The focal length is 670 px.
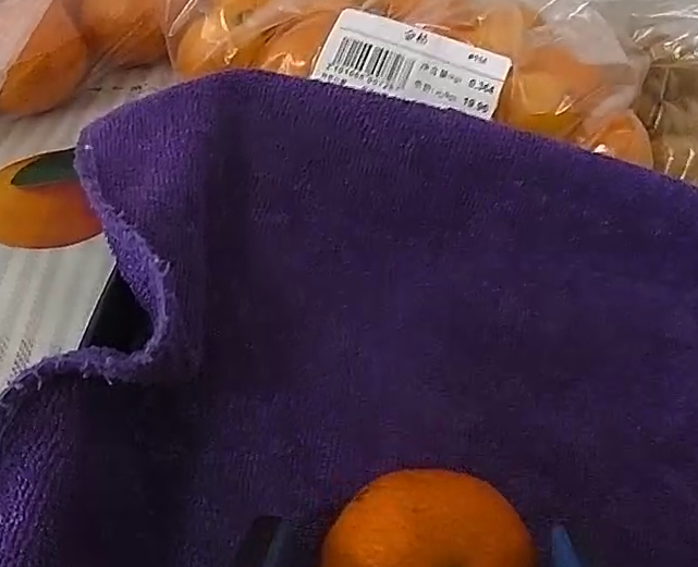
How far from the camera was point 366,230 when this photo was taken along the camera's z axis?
0.169 meters

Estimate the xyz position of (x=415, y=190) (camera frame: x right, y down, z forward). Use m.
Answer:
(0.016, -0.024, 0.168)

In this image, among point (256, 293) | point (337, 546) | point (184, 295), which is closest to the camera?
point (337, 546)

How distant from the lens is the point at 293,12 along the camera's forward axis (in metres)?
0.203

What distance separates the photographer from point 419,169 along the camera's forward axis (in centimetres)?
16.7

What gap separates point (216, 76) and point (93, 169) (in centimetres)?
4.2

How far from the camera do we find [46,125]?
0.206 meters

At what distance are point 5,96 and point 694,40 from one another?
0.246m

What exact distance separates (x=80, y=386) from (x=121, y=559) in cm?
3.3

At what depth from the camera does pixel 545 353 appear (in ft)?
0.548

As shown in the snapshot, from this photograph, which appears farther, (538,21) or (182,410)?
(538,21)

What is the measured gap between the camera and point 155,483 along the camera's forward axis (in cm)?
12.4

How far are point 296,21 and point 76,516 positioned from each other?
0.161 metres

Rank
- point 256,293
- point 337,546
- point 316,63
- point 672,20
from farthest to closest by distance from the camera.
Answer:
point 672,20 > point 316,63 > point 256,293 > point 337,546

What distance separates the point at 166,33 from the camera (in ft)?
0.698

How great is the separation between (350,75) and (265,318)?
0.275 ft

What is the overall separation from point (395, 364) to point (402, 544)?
60mm

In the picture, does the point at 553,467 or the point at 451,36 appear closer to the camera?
the point at 553,467

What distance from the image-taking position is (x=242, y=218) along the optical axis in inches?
6.32

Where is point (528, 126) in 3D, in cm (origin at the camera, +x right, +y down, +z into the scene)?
(5.3, -4.8, 19.2)

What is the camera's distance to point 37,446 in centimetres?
10.0

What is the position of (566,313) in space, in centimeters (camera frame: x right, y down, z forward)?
(5.9, 0.8, 17.4)

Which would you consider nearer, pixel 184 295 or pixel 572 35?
pixel 184 295
